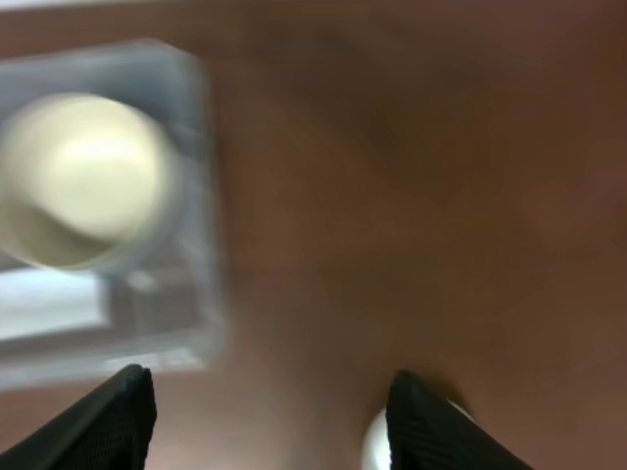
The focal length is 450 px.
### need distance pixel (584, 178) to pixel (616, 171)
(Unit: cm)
roughly 3.9 centimetres

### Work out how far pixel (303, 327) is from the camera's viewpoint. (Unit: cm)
roughly 48.3 centimetres

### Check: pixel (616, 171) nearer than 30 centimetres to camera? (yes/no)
no

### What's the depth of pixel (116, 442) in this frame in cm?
roughly 8.2 centimetres

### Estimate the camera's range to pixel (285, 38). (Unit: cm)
roughly 54.4 centimetres

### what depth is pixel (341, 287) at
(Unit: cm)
roughly 49.6 centimetres

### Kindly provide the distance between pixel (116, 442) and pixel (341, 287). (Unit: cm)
roughly 41.9 centimetres

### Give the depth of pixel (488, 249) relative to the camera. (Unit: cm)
roughly 52.3 centimetres

